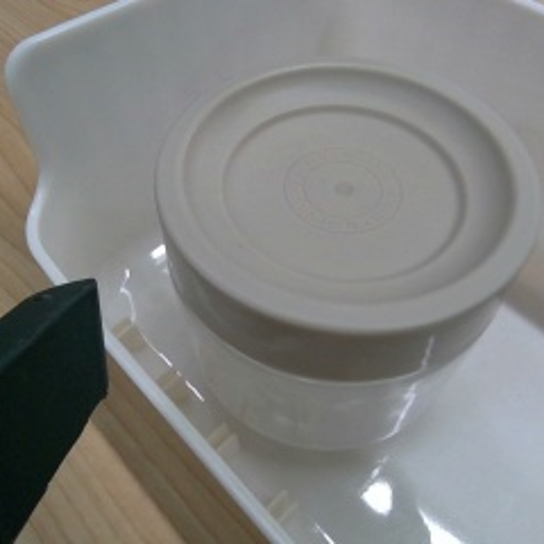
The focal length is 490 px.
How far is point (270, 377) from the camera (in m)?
0.111
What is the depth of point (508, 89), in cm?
15.5
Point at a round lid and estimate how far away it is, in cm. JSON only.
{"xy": [347, 182], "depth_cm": 10.8}
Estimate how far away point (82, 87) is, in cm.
14.2
